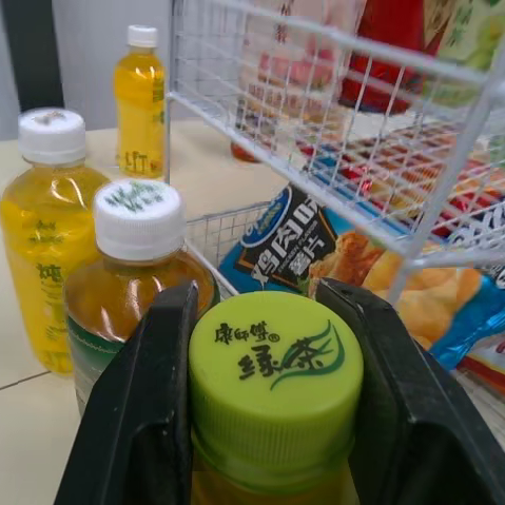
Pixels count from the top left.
If the wrist camera were rolled a half turn about its viewing axis before the shot, which side of the white cap at (50, 131) would the small orange-yellow bottle at (277, 362) appear on, right or left?
=> left
If a scanner read this picture from top to bottom, which of the small orange-yellow bottle at (277, 362) or the white cap at (50, 131) would get scanned last?
=> the small orange-yellow bottle
If a gripper meant to grasp the rightmost of the small orange-yellow bottle at (277, 362) or the yellow bottle at (45, 205) in the image slipped onto the other one, which did it end up grasping?
=> the yellow bottle
Pulled directly away from the camera, would the white cap at (50, 131) lead the way ahead of the small orange-yellow bottle at (277, 362)?
=> yes
Which half of the picture (right or left) would you mask so that the white cap at (50, 131) disappears?
=> left
If this photo were turned upside down, which would then appear lower in it: the white cap at (50, 131) or the small orange-yellow bottle at (277, 362)?
=> the white cap
